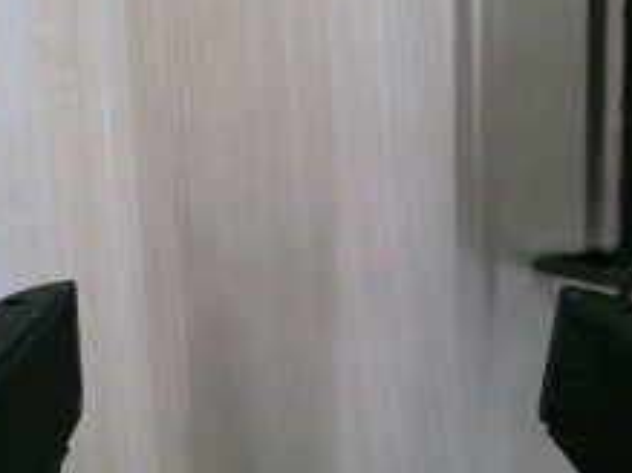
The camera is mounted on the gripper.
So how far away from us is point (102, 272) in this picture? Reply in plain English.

Depth: 14.9 centimetres.

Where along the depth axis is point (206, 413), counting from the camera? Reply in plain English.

15.6 centimetres, roughly.

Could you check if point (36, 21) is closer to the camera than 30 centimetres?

Yes

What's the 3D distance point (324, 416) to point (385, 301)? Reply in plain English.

They're about 3.4 centimetres apart.

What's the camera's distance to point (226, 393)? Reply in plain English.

The camera is 15.7 centimetres from point (226, 393).

